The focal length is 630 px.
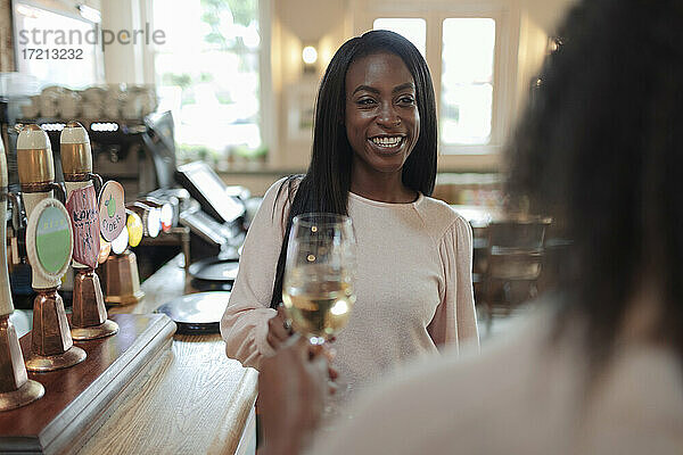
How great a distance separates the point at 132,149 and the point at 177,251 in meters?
0.48

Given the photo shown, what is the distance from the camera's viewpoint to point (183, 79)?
6656 millimetres

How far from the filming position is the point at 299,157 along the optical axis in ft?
22.4

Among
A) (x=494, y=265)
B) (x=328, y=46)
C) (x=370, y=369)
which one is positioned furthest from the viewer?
(x=328, y=46)

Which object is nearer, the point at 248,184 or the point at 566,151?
the point at 566,151

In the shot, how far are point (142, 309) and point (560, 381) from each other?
5.49 ft

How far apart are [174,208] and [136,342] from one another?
110 cm

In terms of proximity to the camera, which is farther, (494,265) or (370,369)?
(494,265)

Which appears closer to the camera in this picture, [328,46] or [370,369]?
[370,369]

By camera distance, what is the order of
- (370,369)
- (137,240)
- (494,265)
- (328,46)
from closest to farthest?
(370,369) < (137,240) < (494,265) < (328,46)

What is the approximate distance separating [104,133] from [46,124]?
25 centimetres

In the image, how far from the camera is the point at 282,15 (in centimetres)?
652

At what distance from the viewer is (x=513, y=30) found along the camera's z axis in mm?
6812

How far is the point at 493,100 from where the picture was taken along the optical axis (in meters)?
7.09

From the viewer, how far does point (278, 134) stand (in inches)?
266

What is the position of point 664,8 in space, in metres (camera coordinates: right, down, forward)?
(0.21, -0.14, 0.41)

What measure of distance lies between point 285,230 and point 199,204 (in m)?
1.57

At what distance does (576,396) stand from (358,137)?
99 centimetres

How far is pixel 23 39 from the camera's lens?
3.74 m

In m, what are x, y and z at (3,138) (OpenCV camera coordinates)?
(-1.41, -0.37, 2.64)

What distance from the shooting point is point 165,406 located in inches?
50.1

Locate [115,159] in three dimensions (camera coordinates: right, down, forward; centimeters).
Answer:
(-97, -29, 271)

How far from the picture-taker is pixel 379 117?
1336 mm
